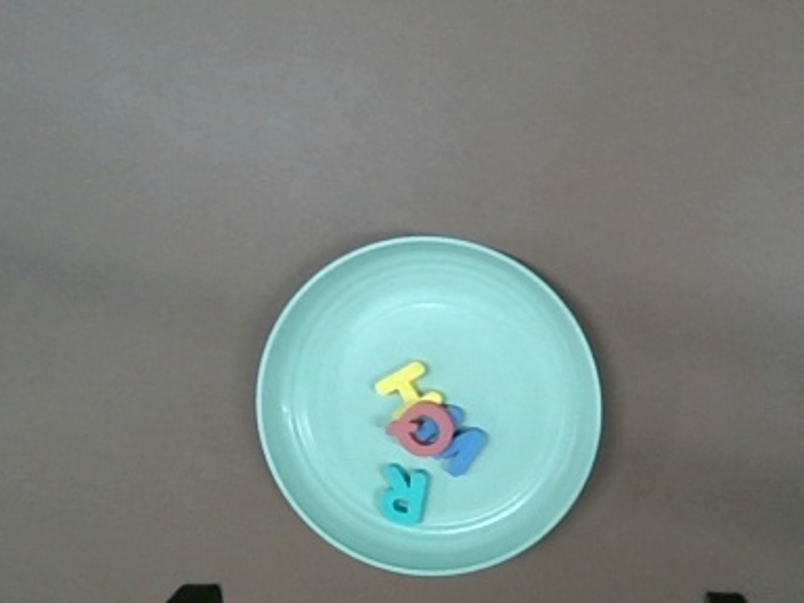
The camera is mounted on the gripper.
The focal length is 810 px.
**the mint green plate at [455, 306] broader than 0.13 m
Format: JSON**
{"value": true}

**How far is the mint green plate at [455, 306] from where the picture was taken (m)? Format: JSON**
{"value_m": 0.481}

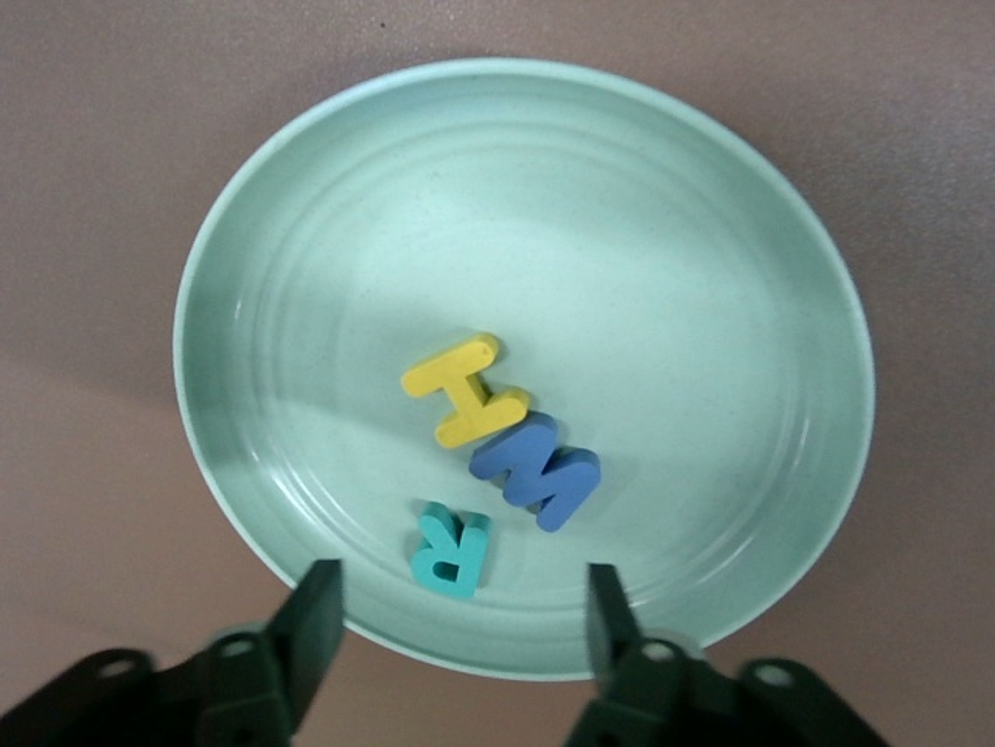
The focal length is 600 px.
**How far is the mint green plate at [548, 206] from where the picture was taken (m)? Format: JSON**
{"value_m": 0.165}

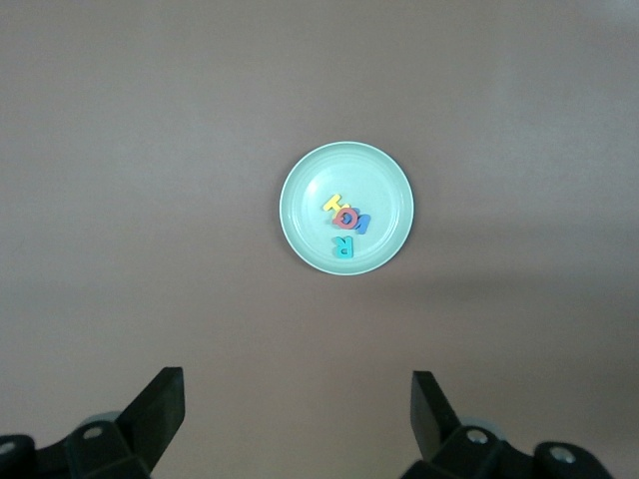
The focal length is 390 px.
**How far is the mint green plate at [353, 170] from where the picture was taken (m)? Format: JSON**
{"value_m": 0.588}

